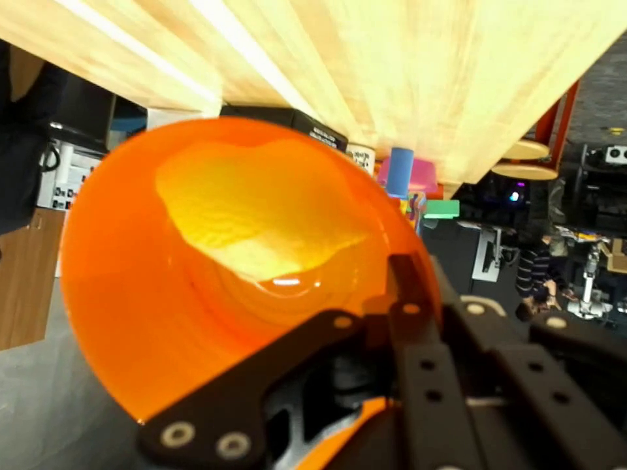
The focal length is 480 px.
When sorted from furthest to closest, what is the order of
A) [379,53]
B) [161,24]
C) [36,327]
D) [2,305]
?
[36,327]
[2,305]
[161,24]
[379,53]

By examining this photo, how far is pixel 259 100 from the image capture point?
616 mm

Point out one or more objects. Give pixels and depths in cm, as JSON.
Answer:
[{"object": "orange bowl", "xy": [120, 281], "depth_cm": 18.4}]

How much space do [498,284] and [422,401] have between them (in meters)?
5.576

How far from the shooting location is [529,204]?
4714mm

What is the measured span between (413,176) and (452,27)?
0.577 metres

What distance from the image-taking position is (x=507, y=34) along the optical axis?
1.000ft

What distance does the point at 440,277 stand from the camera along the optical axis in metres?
0.146

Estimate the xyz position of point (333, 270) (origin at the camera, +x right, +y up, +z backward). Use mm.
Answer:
(8, -14, -186)

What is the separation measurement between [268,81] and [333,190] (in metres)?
0.386

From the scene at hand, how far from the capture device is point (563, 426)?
0.077m

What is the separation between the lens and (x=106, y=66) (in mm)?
596

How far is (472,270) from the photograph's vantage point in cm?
537.7

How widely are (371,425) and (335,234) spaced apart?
0.318 feet

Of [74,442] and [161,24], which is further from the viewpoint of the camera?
[74,442]

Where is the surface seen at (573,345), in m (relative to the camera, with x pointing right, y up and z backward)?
(0.060, -0.026, -0.109)

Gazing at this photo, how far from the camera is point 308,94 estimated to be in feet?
1.771

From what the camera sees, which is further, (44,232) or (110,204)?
(44,232)
